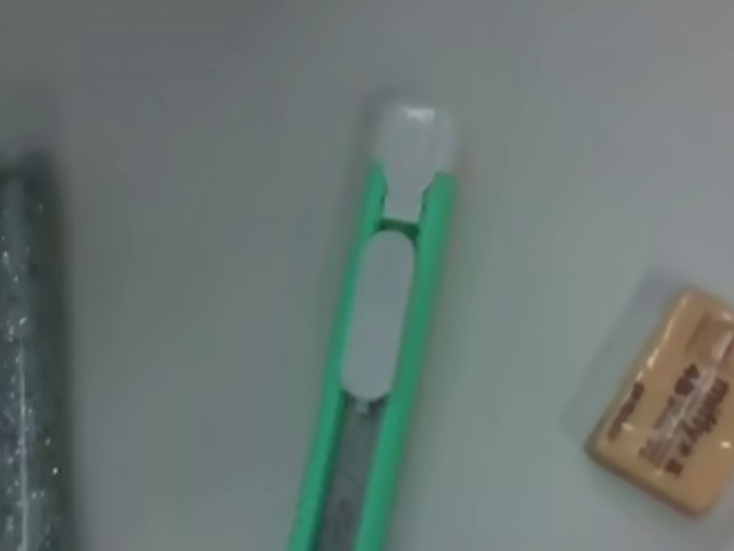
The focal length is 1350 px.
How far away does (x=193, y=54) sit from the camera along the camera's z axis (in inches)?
9.91

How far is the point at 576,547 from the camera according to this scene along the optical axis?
224 mm

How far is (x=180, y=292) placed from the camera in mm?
240

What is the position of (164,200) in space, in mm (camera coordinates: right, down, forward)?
(-36, -13, 245)

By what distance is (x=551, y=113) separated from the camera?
9.60 inches

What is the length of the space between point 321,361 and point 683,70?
83 mm

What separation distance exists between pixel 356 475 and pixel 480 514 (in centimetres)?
2.2

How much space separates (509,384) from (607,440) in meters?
0.020

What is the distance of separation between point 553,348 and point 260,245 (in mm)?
55

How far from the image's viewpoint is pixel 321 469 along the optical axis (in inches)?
8.78

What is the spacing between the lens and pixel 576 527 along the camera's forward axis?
225 mm

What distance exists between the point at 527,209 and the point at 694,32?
0.146ft

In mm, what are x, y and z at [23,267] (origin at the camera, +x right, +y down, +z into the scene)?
(-59, -1, 233)

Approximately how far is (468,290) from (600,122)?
0.127 feet

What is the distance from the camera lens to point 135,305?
0.239 metres

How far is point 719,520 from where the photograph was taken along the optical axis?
0.732 feet

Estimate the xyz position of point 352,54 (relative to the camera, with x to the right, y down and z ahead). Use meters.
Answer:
(-0.003, -0.040, 0.250)

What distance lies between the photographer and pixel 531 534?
225 mm
